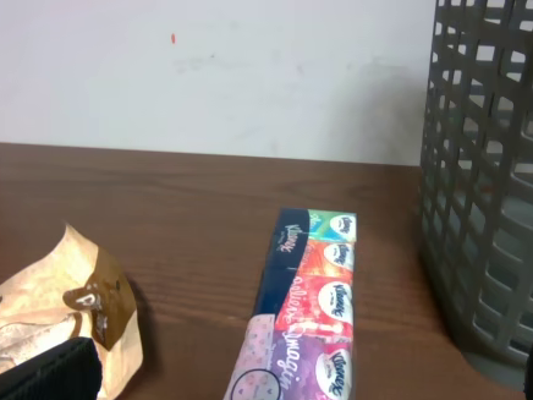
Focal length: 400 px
Relative to the gripper, the colourful tissue pack located at (303, 330) is on the right.
Along the gripper's pointing direction, the colourful tissue pack located at (303, 330) lies ahead of the fingertips by 11.8cm.
